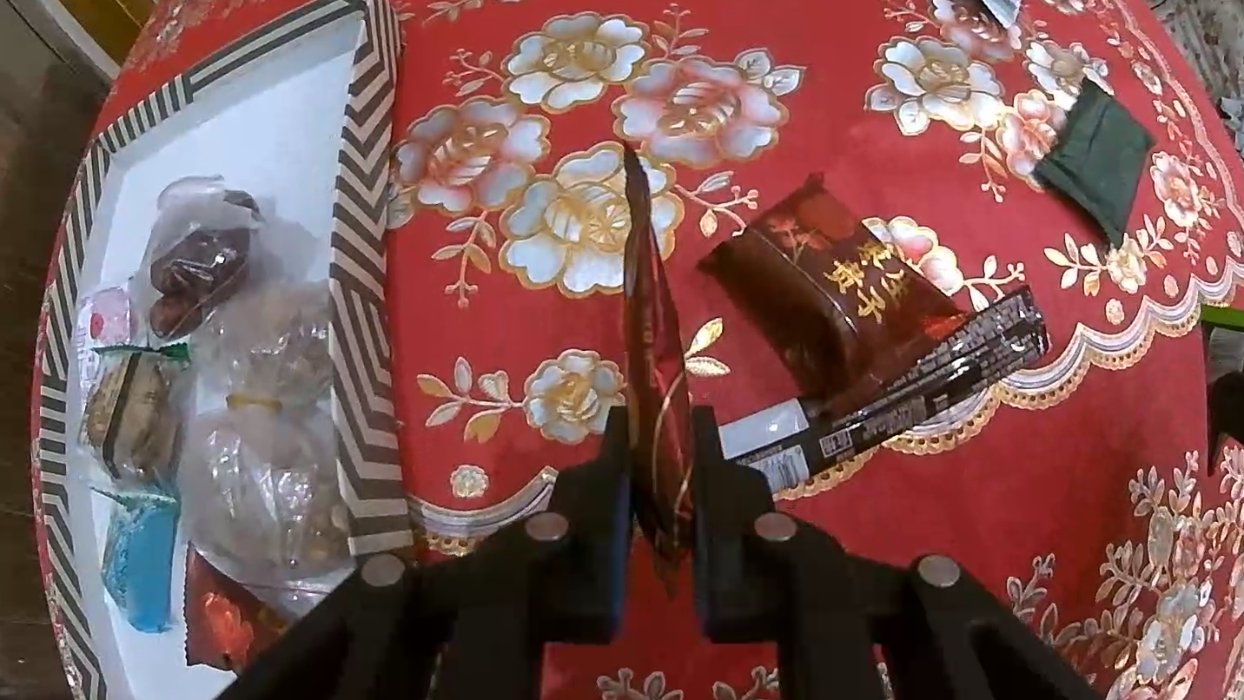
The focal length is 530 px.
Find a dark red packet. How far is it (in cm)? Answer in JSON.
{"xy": [823, 286], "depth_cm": 13.9}
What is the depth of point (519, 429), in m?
0.155
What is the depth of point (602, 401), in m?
0.157
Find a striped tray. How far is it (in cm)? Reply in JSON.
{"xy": [367, 208], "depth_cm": 15.8}
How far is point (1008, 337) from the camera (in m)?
0.151
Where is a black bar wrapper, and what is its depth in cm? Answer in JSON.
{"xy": [890, 392], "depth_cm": 14.5}
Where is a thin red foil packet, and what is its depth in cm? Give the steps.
Location: (649, 330)
Endpoints: (626, 356), (685, 351)
Span in pixels = √((685 - 626)² + (356 - 351)²) = 59 px
Real span ≈ 1.3 cm
Depth = focal length · real span / span in pixels = 530 · 1.3 / 59 = 11.7 cm
